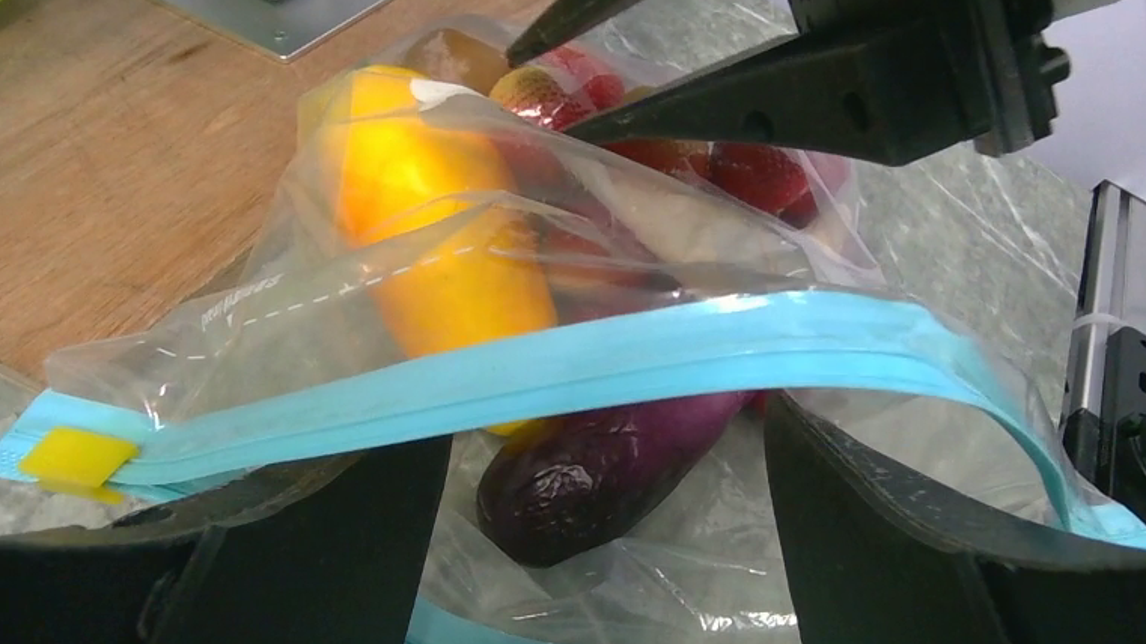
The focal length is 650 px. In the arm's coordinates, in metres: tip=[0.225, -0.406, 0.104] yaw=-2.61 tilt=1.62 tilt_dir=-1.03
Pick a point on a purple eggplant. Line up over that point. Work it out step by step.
Purple eggplant: pixel (571, 489)
Spot straight below the gripper: (566, 492)
Gap right in the image ≈ 0.001 m
Gap up in the image ≈ 0.002 m
Image right, in the arm's axes = (cos(yaw), sin(yaw)) = (cos(-2.61), sin(-2.61)) = (-0.862, -0.507)
Image up, in the arm's axes = (-sin(yaw), cos(yaw)) = (0.507, -0.862)
Move = gap right × image right + gap up × image up = 0.001 × (-0.862, -0.507) + 0.002 × (0.507, -0.862) = (0.000, -0.002) m
New position = tip + move = (0.225, -0.406) + (0.000, -0.002) = (0.225, -0.408) m
Length of the move = √(0.000² + (-0.002)²) = 0.002 m
Lined up already (within 0.02 m)? 0.002 < 0.02, so yes
